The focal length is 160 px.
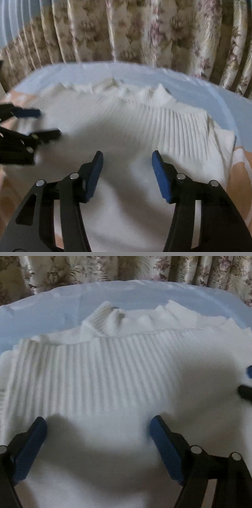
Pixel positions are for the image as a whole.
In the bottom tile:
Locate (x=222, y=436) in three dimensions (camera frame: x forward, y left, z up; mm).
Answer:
(126, -96, -52)

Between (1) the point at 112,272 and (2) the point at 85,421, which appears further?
(1) the point at 112,272

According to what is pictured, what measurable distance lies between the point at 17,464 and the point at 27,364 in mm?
104

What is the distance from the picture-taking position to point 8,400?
0.354 feet

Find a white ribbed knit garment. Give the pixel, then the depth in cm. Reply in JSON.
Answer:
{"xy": [97, 375], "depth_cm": 14.2}

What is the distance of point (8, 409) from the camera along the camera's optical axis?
104 mm

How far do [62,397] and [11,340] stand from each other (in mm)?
143

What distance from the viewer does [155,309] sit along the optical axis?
0.800 ft

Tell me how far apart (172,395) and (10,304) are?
1.101ft

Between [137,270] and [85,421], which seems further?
[137,270]

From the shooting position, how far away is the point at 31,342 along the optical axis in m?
0.141

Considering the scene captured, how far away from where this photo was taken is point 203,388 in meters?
0.148

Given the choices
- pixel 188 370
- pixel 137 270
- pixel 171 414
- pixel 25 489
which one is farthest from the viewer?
pixel 137 270

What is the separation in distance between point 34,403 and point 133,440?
0.086m

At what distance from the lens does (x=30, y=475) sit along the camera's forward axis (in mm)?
86

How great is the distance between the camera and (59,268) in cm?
40.1

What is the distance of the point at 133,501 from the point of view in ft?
0.301

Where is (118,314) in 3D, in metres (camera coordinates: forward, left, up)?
(0.212, 0.009, 0.096)
